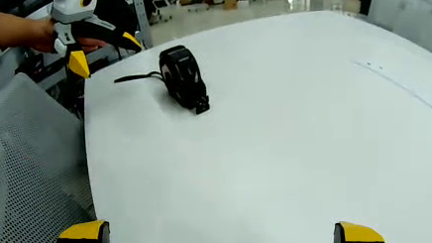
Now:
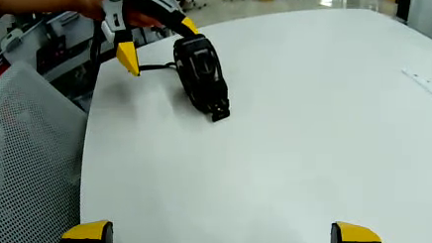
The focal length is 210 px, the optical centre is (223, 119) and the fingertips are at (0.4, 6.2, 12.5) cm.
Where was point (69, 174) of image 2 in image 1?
[73, 173]
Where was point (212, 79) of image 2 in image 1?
[193, 81]
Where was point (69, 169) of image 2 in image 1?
[72, 168]
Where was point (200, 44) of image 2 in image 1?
[182, 53]
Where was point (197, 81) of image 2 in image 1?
[182, 83]
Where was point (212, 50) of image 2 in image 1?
[192, 57]
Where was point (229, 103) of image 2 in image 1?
[208, 99]
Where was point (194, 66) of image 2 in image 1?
[179, 71]
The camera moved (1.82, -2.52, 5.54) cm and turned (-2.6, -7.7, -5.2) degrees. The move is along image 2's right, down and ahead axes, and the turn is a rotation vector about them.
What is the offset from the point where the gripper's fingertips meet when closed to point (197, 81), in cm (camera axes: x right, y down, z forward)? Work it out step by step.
Same point in image 1: (182, 83)
Lens distortion: small
Corrected for the turn = (182, 83) rotated by (2.6, 7.7, 5.2) degrees = (214, 71)
Shift in x = 214 - 197 = 17 px
Pixels from centre = 214 - 223 = -9 px
Depth = (focal length · move right - pixels from centre · move ahead) / shift = (210 · 1.82 - (-9) · 5.54) / 17 = (382.2 - (-49.86)) / 17 = 432.06 / 17 = 25.4 cm
Right of the camera = (x - centre x) · depth / focal length = (197 - 223) · 25.4 / 210 = -3.1 cm
Down from the camera = (y - centre y) · depth / focal length = (81 - 119) · 25.4 / 210 = -4.6 cm
From the fingertips = (right, down, depth) - fingertips = (-3.1, -4.6, 25.4) - (0.4, 6.2, 12.5) = (-3.5, -10.8, 12.9) cm
Between the fingers? no
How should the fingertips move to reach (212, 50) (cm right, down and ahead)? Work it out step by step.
Same point in image 1: (192, 57)
Lens distortion: small
Corrected for the turn = (192, 57) rotated by (2.6, 7.7, 5.2) degrees = (226, 46)
Shift in x = 226 - 212 = 14 px
Pixels from centre = 226 - 223 = 3 px
Depth = (focal length · move right - pixels from centre · move ahead) / shift = (210 · 1.82 - 3 · 5.54) / 14 = (382.2 - 16.62) / 14 = 365.58 / 14 = 26.1 cm
Right of the camera ≈ -1.4 cm
Down from the camera ≈ -8.9 cm
From the fingertips = (right, down, depth) - fingertips = (-1.4, -8.9, 26.1) - (0.4, 6.2, 12.5) = (-1.8, -15.1, 13.6) cm
Between the fingers? no
